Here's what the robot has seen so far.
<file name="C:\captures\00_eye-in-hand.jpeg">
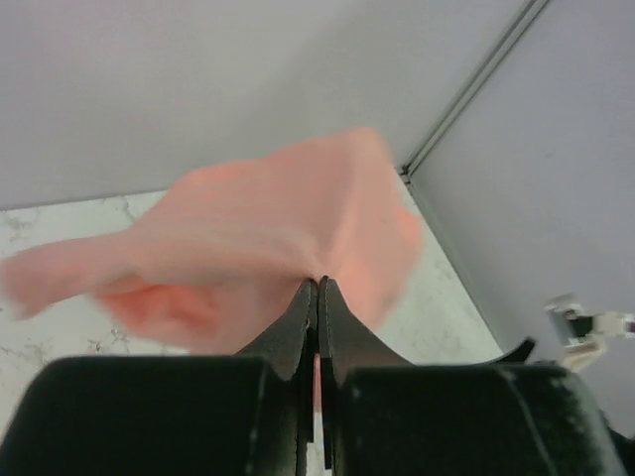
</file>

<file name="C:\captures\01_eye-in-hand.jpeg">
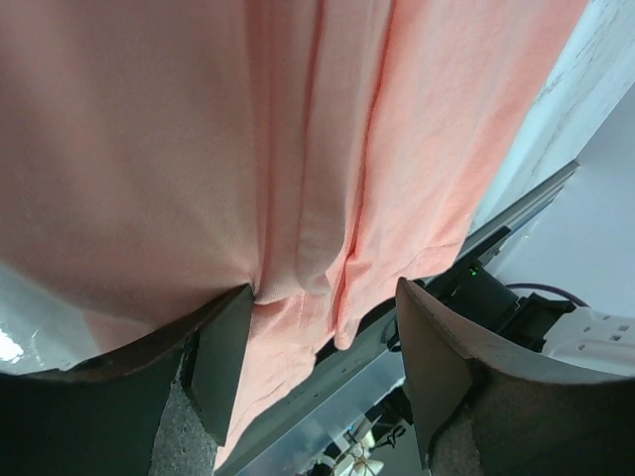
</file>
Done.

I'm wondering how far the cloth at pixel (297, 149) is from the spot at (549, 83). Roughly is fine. about 8 inches
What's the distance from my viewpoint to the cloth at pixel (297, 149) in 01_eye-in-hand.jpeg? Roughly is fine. about 4 inches
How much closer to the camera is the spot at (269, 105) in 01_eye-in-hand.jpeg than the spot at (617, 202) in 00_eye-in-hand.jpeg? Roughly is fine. 21 inches
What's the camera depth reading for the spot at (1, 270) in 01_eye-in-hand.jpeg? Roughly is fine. about 3 inches
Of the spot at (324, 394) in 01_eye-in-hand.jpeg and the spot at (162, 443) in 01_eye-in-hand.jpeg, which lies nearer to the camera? the spot at (162, 443) in 01_eye-in-hand.jpeg
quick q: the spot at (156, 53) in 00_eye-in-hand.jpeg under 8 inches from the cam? no
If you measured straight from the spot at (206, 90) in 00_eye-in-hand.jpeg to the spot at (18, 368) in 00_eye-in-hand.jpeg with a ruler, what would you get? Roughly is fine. about 18 inches
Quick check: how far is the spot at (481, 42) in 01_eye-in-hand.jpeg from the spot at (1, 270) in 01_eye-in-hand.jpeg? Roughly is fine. about 6 inches
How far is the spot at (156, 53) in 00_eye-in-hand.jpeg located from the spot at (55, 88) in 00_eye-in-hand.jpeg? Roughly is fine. about 5 inches
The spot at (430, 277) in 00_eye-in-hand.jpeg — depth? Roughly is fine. about 33 inches
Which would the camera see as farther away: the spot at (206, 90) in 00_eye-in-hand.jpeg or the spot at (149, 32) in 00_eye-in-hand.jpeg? the spot at (206, 90) in 00_eye-in-hand.jpeg
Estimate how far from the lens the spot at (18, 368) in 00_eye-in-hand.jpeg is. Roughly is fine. about 20 inches
